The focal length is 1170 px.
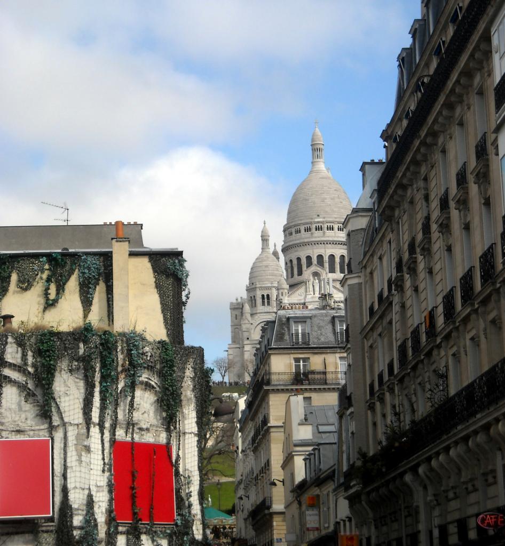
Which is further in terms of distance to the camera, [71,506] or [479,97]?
[71,506]

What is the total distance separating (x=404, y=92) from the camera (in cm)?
3725

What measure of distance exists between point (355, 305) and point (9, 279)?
52.4ft

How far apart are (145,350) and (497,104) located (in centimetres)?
1497

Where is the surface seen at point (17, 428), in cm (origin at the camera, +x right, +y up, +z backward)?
(-667, -443, -3341)

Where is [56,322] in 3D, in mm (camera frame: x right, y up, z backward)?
(-6054, -1524, -36250)

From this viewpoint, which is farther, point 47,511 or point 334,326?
point 334,326

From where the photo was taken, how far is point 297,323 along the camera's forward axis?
7306cm

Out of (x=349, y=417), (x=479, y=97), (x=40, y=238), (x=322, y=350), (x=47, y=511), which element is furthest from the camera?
(x=322, y=350)

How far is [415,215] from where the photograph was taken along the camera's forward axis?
1390 inches

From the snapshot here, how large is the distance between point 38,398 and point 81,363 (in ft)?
5.18

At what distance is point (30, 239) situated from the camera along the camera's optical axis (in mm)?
39250

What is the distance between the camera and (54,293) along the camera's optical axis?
36.6m

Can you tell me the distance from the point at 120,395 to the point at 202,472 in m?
3.63

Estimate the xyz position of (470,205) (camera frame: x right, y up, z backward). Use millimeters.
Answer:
(5176, 1620, -27953)

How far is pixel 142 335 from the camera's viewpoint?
1396 inches

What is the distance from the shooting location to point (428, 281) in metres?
33.3

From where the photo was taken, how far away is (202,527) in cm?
3525

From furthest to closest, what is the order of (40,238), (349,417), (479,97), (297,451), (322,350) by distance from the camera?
1. (322,350)
2. (297,451)
3. (349,417)
4. (40,238)
5. (479,97)

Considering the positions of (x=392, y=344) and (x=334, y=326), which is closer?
(x=392, y=344)

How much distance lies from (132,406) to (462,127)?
12.7 m

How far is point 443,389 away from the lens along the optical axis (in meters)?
30.8

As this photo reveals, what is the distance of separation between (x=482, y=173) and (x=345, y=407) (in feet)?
79.6
